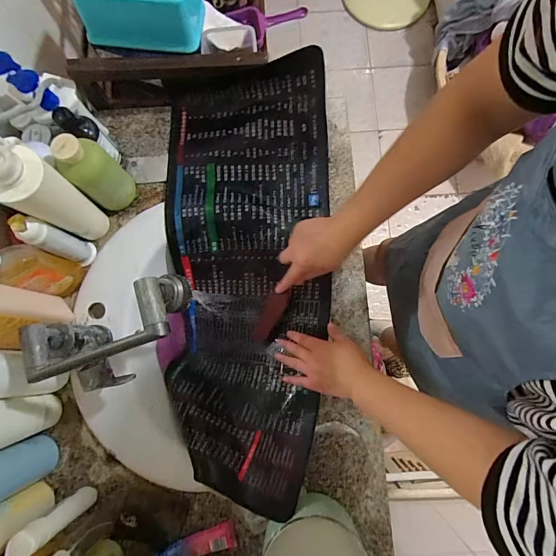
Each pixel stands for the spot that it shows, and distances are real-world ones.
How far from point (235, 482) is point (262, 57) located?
69.1 cm

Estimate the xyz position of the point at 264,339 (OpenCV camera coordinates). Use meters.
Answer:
(-0.024, 0.110, 0.619)

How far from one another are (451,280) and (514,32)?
0.236 meters

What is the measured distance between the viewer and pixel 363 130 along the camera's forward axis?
4.849 feet

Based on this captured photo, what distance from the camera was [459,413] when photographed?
381 mm

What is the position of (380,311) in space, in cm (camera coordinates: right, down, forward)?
(39.8, 13.0, 132.8)

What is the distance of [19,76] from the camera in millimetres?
515

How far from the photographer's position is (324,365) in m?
0.507

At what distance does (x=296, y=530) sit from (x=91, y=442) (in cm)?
35.2

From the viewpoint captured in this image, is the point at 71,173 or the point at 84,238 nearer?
the point at 71,173

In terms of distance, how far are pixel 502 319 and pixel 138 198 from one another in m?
0.608

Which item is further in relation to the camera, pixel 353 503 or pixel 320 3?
pixel 320 3

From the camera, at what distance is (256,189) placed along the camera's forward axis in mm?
643

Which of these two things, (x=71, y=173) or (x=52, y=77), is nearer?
(x=71, y=173)

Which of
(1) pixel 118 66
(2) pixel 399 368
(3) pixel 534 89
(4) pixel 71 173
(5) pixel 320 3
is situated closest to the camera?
(3) pixel 534 89

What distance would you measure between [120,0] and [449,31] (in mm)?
1280

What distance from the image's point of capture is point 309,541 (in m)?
0.444

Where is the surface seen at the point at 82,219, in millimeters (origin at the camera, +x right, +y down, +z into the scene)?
(-320, -96, 570)

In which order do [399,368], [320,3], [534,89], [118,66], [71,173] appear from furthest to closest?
[320,3] → [399,368] → [118,66] → [71,173] → [534,89]

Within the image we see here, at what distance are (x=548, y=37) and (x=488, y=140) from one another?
0.497ft

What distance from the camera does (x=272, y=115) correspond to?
64.3 centimetres

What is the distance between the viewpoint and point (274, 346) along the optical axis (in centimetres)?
60.2

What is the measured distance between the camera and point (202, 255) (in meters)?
0.643
